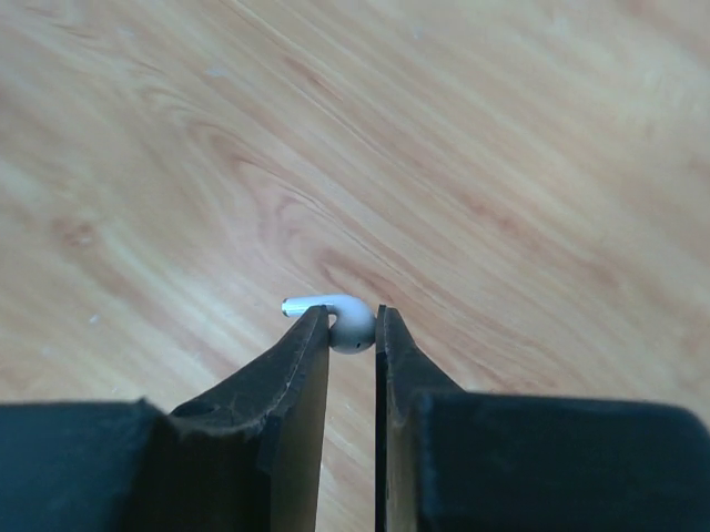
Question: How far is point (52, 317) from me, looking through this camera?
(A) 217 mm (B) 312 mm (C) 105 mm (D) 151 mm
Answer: (B)

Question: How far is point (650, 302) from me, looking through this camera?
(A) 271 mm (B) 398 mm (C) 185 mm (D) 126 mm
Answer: (A)

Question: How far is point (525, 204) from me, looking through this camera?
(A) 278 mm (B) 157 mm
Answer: (A)

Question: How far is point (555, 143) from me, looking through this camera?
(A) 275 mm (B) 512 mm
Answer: (A)

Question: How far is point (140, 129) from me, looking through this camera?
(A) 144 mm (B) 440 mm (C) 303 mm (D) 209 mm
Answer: (C)

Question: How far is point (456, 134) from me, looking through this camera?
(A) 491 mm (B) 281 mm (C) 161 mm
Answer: (B)

